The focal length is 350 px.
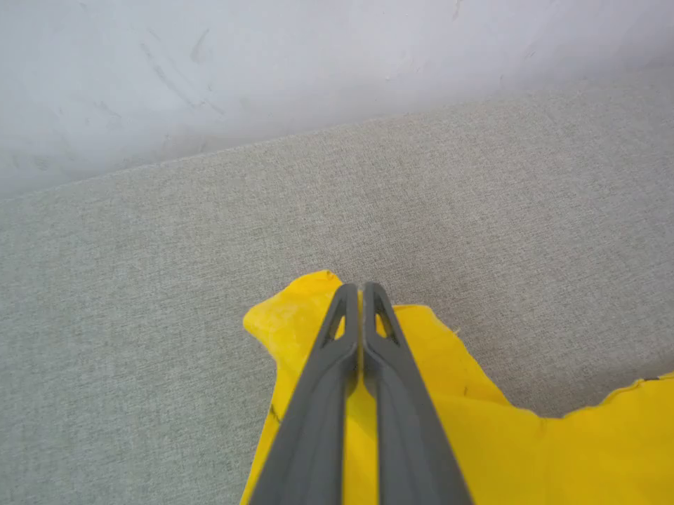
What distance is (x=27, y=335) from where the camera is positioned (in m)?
0.202

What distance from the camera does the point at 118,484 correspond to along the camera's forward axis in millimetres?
168

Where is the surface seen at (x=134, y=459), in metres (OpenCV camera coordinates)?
(-0.095, 0.098, 0.171)

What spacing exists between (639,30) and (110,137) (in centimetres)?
58.1

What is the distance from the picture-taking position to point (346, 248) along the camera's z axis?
0.699ft

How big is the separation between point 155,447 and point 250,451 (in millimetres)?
46

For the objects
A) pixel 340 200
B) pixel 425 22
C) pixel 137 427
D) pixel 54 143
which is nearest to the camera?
pixel 137 427

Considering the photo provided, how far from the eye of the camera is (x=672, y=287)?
191 millimetres

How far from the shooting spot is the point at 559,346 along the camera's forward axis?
18.1cm

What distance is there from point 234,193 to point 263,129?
17.6 centimetres

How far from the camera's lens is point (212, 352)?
19.1 centimetres

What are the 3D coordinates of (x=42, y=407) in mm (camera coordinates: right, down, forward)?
(-148, 78, 184)

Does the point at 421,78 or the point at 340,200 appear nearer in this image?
the point at 340,200

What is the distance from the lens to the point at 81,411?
18.2cm

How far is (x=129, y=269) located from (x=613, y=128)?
367 millimetres

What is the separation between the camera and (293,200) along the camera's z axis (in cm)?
23.4

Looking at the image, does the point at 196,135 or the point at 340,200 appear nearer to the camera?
the point at 340,200

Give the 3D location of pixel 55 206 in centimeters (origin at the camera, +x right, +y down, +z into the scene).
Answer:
(-18.8, -3.1, 24.3)

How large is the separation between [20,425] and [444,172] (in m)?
0.279

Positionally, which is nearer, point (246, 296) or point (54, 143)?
point (246, 296)

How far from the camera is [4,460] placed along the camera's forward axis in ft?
0.573

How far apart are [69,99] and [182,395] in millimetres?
292

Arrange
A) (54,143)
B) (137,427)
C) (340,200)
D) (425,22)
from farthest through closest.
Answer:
(54,143), (425,22), (340,200), (137,427)
